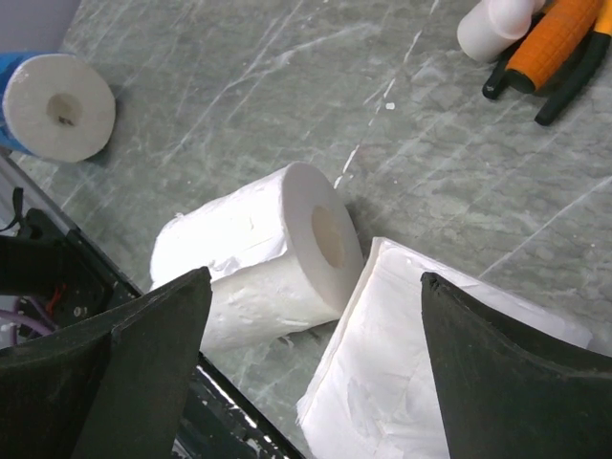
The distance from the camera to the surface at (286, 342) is 325 mm.
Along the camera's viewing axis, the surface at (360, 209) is 311 mm out.
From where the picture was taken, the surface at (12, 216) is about 567 mm away.
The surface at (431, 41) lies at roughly 305 mm from the camera.
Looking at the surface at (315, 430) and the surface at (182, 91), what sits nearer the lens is the surface at (315, 430).
